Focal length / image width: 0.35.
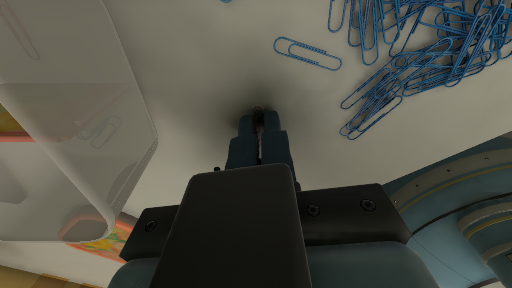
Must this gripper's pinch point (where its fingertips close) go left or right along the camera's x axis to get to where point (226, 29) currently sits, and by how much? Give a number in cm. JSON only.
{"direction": "left", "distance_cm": 2.2}

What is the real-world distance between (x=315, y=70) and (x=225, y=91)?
0.212ft

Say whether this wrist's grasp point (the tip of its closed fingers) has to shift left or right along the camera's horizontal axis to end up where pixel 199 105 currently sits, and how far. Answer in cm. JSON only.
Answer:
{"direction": "left", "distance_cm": 4.8}

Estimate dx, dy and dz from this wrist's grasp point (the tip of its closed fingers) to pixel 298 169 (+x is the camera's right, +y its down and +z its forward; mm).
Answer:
(38, 39, 33)

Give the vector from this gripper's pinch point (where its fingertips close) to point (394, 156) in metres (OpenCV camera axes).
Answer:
(0.124, 0.025, 0.020)

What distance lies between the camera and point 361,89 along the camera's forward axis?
0.139 m

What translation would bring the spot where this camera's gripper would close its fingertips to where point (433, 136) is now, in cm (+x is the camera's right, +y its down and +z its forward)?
(14.6, 0.7, 0.6)

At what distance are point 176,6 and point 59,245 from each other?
40.4cm

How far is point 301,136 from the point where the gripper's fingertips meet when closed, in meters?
0.036

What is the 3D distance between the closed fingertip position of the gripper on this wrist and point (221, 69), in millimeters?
54

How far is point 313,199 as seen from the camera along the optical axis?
0.227 ft

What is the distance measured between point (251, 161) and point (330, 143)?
93 mm

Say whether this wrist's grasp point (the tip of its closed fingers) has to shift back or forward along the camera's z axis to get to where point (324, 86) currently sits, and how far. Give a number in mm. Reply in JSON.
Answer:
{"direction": "back", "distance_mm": 20}

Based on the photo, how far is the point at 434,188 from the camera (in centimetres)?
54.2

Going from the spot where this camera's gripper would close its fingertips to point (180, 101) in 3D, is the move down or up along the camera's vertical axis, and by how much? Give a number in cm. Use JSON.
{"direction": "up", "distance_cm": 1.9}

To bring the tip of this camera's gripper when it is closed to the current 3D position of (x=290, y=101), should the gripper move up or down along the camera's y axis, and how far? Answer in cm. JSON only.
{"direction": "up", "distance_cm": 1.8}

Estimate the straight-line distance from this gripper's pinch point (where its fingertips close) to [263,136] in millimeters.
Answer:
35

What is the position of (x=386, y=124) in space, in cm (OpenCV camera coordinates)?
(10.6, -1.6, 15.7)

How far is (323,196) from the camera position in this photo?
0.227ft

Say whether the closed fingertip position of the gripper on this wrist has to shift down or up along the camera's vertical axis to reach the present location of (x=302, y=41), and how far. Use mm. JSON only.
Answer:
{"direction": "up", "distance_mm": 50}
